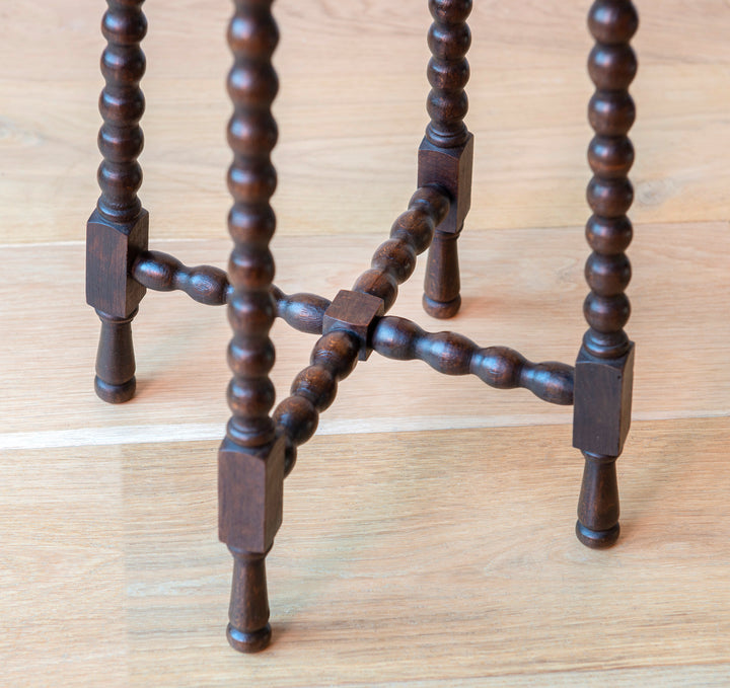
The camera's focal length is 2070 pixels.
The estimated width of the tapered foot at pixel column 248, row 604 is 0.02 m.
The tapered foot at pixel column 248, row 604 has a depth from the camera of 1.28 m.
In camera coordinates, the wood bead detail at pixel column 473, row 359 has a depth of 1.38 m.
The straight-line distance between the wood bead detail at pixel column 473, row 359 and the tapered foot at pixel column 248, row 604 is 0.23 m.
